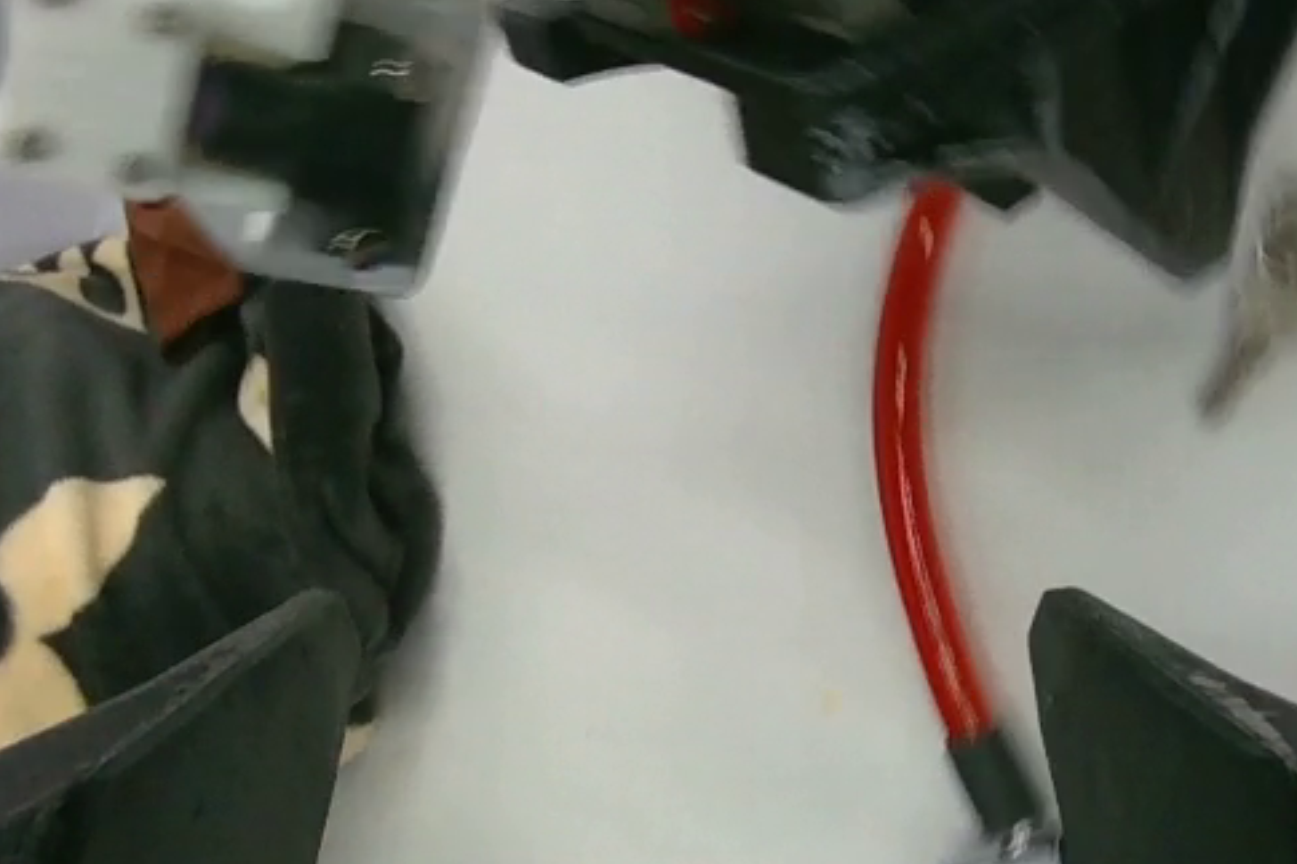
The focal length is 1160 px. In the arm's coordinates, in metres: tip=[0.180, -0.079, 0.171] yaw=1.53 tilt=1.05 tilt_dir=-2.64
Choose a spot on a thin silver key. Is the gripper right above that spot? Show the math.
Thin silver key: pixel (1287, 284)
Where the gripper would land: (1165, 520)
Error right in the image ≈ 0.027 m
Error up in the image ≈ 0.052 m
Image right, in the arm's axes = (cos(yaw), sin(yaw)) = (cos(1.53), sin(1.53)) = (0.041, 0.999)
Image up, in the arm's axes = (-sin(yaw), cos(yaw)) = (-0.999, 0.041)
Move = error right · image right + error up · image up = 0.027 · (0.041, 0.999) + 0.052 · (-0.999, 0.041) = (-0.051, 0.029) m
Target = tip + move = (0.180, -0.079) + (-0.051, 0.029) = (0.129, -0.050) m
Length of the move = √((-0.051)² + 0.029²) = 0.059 m
Lined up (within 0.02 m)? 0.059 ≥ 0.02, so no
